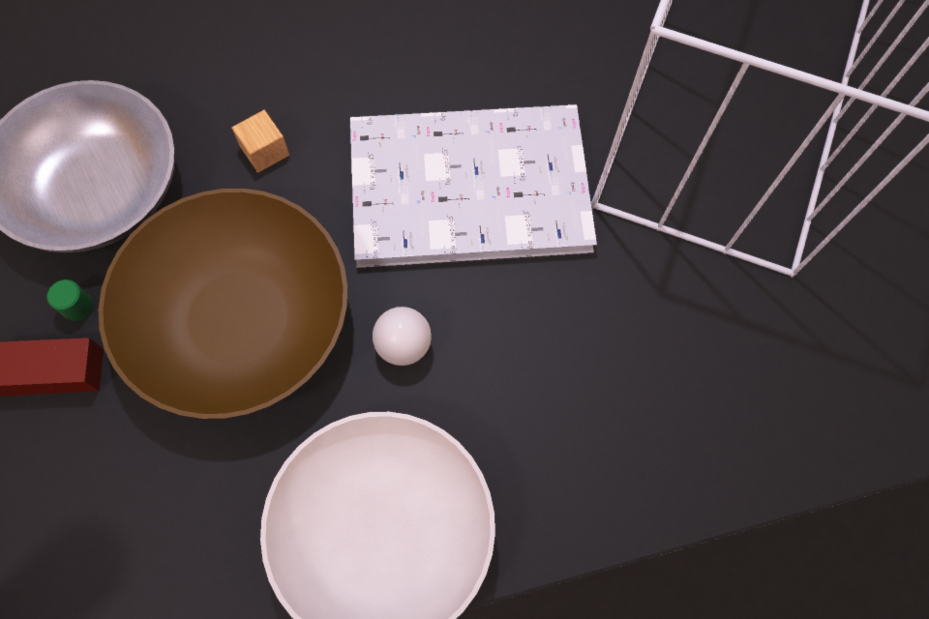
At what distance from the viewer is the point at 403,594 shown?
1.710 ft

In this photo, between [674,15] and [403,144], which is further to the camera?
[674,15]

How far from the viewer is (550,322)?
0.591 meters

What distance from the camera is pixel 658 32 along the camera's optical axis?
434 mm

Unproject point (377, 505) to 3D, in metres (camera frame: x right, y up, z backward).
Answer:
(-0.056, -0.127, -0.541)

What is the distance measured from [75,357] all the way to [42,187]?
150mm

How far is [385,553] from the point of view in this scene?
1.741 feet

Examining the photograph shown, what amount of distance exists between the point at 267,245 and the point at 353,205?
6.8 cm

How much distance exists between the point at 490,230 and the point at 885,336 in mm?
291

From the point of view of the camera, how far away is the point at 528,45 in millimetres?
673

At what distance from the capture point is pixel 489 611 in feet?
3.864

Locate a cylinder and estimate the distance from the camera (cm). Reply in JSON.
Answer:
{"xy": [70, 300], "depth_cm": 56.4}

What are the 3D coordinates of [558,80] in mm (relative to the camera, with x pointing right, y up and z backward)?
(75, 182, -662)

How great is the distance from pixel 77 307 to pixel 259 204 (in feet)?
0.465

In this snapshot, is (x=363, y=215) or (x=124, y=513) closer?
(x=124, y=513)

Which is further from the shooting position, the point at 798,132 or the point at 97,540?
the point at 798,132

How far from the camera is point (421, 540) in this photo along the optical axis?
534 millimetres

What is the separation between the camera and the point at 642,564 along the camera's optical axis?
47.37 inches
